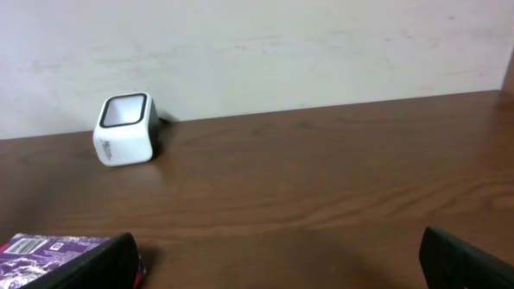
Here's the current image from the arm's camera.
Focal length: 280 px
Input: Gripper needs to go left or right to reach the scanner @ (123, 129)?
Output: left
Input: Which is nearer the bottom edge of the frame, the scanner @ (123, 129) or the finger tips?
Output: the finger tips
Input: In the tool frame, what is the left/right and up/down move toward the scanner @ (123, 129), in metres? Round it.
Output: 0.24 left, then 0.08 down
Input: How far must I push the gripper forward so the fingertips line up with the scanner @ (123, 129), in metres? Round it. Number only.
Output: 0.34
